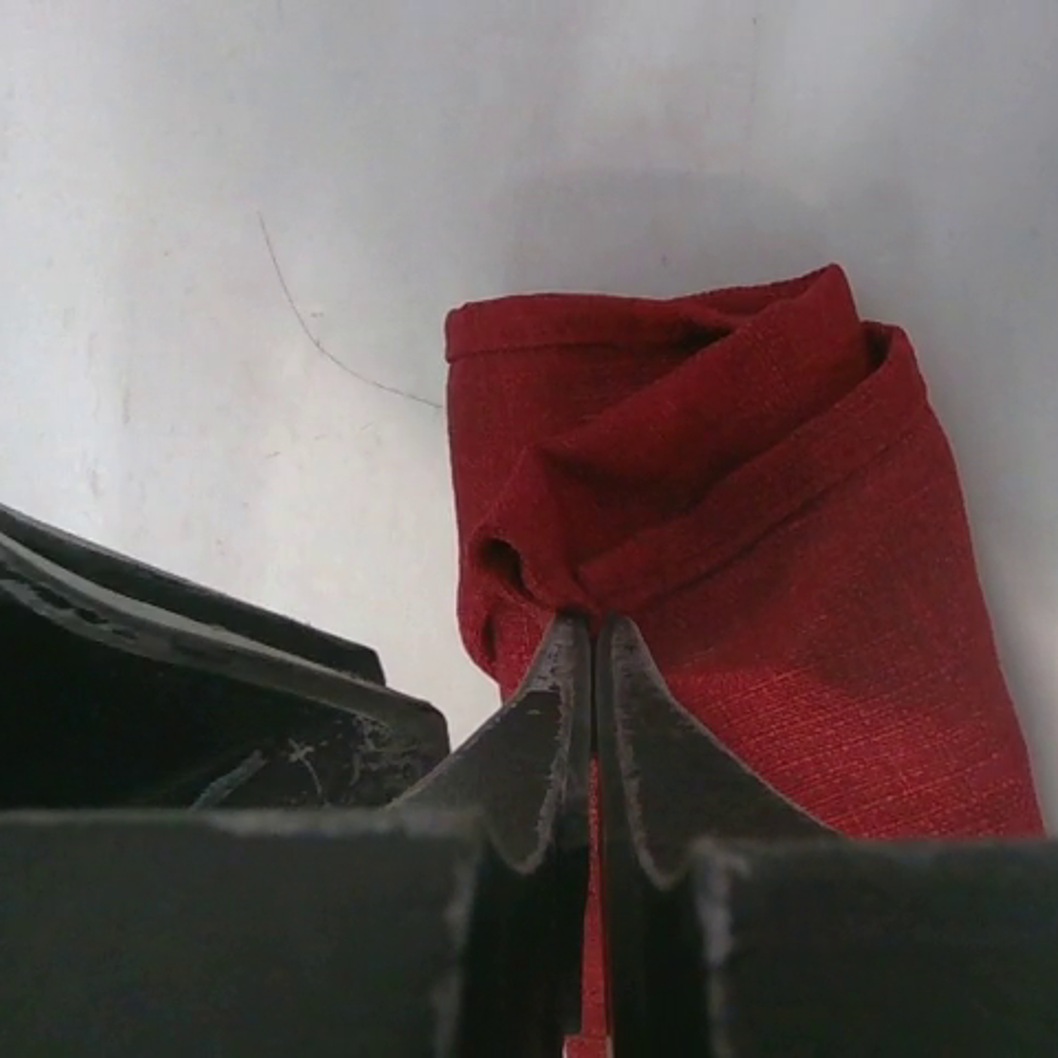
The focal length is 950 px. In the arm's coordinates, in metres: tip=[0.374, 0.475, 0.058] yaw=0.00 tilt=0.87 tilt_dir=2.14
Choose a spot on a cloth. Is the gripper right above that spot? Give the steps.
Cloth: at (710, 486)
Where the gripper would land: (708, 583)
Gap right in the image ≈ 0.013 m
Gap up in the image ≈ 0.023 m
Image right, in the arm's axes = (cos(yaw), sin(yaw)) = (cos(0.00), sin(0.00)) = (1.000, 0.000)
Image up, in the arm's axes = (-sin(yaw), cos(yaw)) = (0.000, 1.000)
Move = gap right · image right + gap up · image up = 0.013 · (1.000, 0.000) + 0.023 · (0.000, 1.000) = (0.013, 0.023) m
Target = tip + move = (0.374, 0.475) + (0.013, 0.023) = (0.387, 0.498) m
Distance to move = √(0.013² + 0.023²) = 0.026 m
Lined up (within 0.02 m)? 0.026 ≥ 0.02, so no
